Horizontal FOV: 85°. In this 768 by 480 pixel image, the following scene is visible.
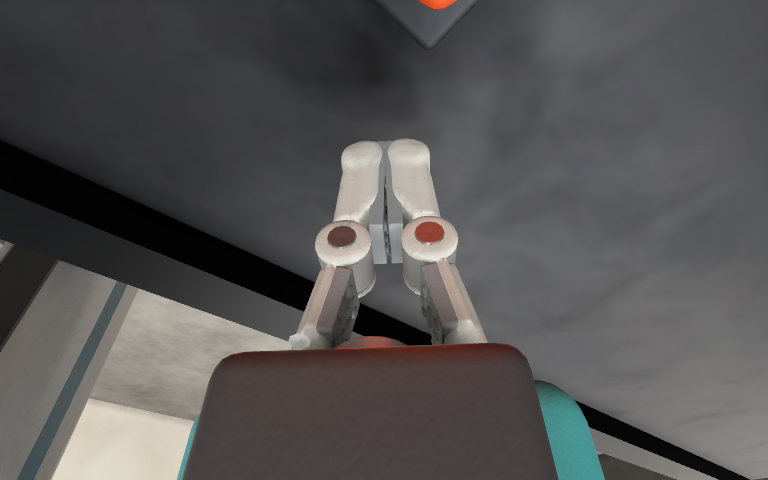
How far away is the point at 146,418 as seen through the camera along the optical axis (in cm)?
279.1

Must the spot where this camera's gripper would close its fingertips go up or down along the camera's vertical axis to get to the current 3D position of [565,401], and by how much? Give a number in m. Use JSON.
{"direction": "down", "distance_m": 0.038}

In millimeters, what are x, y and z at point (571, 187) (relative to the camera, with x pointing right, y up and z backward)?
(73, 20, -162)

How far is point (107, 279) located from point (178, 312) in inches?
38.72

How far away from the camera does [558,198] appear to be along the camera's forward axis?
0.546ft

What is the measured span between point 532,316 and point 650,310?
0.064 metres

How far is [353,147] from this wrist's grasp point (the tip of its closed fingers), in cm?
1.4

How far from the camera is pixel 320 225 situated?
17.8cm

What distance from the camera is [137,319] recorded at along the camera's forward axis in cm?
191.9

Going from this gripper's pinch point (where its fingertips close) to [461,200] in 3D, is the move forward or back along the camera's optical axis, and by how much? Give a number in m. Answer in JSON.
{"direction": "forward", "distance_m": 0.048}

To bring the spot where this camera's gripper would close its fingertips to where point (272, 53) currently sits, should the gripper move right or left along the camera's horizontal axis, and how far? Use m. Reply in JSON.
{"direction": "left", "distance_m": 0.033}

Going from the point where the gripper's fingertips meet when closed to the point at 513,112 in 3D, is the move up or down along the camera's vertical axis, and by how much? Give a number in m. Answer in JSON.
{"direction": "up", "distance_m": 0.026}

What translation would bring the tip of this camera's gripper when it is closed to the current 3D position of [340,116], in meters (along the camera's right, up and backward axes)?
(-0.015, 0.025, -0.019)

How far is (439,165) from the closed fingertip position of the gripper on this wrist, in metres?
0.041

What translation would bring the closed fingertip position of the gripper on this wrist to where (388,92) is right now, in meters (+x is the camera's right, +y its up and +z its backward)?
(0.001, 0.031, -0.013)

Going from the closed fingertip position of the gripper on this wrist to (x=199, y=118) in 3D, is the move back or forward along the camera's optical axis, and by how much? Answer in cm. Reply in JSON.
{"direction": "forward", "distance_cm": 1.9}

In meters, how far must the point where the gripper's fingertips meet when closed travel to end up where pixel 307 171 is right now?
0.048

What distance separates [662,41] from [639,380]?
0.263 m

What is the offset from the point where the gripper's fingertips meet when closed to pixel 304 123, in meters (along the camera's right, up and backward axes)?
(-0.027, 0.023, -0.021)

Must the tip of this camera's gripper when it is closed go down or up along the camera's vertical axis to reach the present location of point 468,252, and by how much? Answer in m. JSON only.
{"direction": "down", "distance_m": 0.022}
